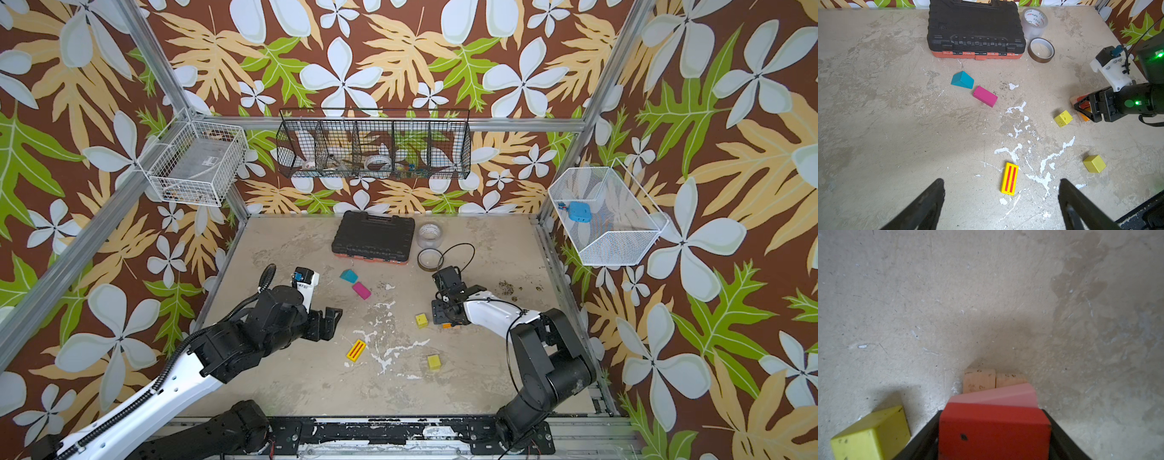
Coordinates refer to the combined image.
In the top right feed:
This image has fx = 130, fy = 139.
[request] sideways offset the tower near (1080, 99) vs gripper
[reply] Looks like 221 millimetres right.
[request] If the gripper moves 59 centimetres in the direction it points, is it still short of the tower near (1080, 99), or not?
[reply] No.
